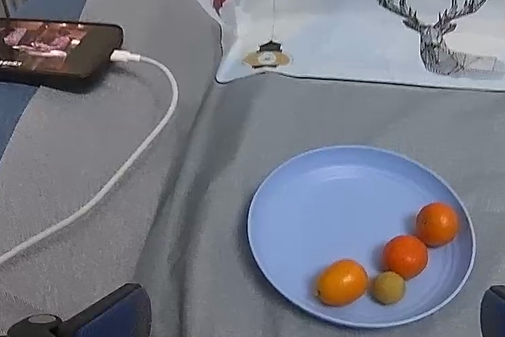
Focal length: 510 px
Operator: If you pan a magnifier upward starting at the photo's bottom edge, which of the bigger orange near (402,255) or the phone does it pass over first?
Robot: The bigger orange.
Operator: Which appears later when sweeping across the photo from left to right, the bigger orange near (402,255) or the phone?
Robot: The bigger orange.
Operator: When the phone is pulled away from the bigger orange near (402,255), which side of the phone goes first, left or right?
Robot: Left.
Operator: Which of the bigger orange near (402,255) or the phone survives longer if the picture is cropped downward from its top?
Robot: The bigger orange.
